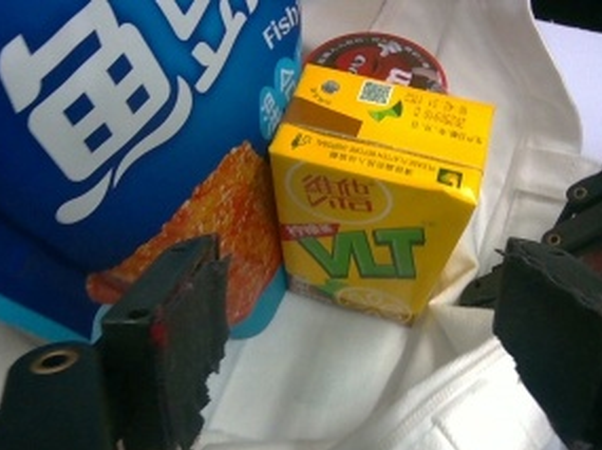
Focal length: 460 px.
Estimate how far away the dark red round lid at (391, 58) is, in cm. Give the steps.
Real span: about 5.5 cm
Endpoints: (324, 42), (443, 71)
Apparent span = sqrt((443 - 324)^2 + (71 - 42)^2) = 122 px
Distance from the camera = focal length * real span / apparent span = 460 * 5.5 / 122 = 20.7 cm
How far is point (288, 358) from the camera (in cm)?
21.6
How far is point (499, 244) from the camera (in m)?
0.22
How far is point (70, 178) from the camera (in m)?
0.10
